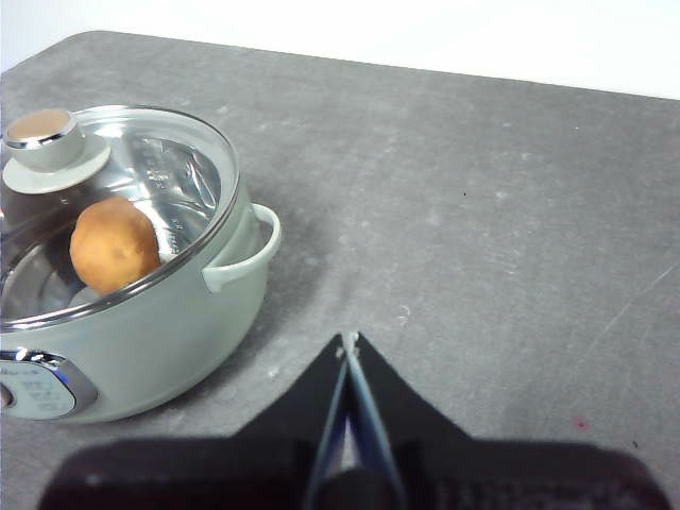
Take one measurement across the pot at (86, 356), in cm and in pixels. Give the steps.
Real size ≈ 25.1 cm
Opposite edges: (137, 412), (143, 107)
Size in pixels = √((143 − 137)² + (412 − 107)²) = 305 px
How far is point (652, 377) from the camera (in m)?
0.38
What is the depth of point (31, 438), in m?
0.36
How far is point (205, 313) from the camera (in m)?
0.33
